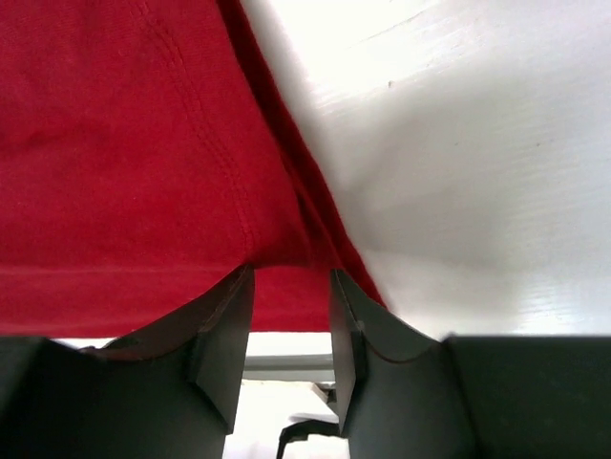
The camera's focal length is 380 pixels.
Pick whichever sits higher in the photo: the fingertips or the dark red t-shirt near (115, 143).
The dark red t-shirt near (115, 143).

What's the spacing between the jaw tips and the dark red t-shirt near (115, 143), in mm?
84 millimetres.

